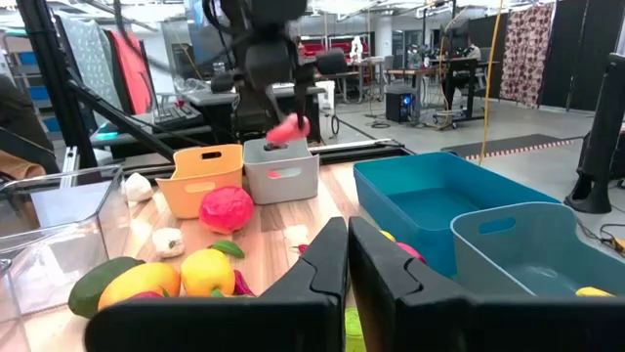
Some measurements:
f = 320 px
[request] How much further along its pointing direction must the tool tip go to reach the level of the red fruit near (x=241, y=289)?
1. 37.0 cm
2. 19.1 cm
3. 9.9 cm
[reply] 2
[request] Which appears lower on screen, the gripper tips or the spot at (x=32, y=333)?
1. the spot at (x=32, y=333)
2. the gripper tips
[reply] 1
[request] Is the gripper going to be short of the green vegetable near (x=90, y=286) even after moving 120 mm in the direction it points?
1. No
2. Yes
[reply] 2
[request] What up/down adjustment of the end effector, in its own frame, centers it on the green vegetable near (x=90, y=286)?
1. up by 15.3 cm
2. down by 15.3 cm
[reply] 2
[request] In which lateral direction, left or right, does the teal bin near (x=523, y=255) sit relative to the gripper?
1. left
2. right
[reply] 2
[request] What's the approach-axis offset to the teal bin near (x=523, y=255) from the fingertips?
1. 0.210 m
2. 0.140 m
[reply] 1
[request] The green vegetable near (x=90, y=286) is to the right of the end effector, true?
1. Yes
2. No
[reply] 2
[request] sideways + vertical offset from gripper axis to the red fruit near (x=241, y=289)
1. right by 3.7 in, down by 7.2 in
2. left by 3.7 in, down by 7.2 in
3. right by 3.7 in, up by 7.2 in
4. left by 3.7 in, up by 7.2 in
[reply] 2
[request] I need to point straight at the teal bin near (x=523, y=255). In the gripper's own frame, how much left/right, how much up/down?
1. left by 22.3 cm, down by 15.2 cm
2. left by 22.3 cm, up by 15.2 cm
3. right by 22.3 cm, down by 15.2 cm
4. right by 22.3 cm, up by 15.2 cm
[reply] 3
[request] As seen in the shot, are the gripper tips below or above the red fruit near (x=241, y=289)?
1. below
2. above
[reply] 2
